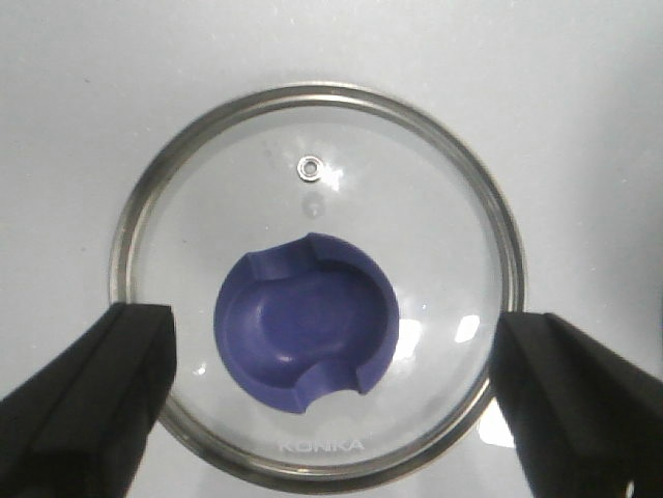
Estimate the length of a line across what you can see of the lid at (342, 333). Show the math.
Real size: about 17.4 cm
Endpoints: (246, 96), (400, 475)
Size in pixels = sqrt((400 - 246)^2 + (475 - 96)^2) = 409 px
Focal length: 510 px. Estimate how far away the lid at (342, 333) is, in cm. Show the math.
Depth = focal length * real size / size in pixels = 510 * 17.4 / 409 = 21.7 cm
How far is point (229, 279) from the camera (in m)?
0.163
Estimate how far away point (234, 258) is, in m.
0.222
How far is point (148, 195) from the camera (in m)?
0.218
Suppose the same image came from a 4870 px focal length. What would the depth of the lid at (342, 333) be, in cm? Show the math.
Depth = focal length * real size / size in pixels = 4870 * 17.4 / 409 = 207.2 cm
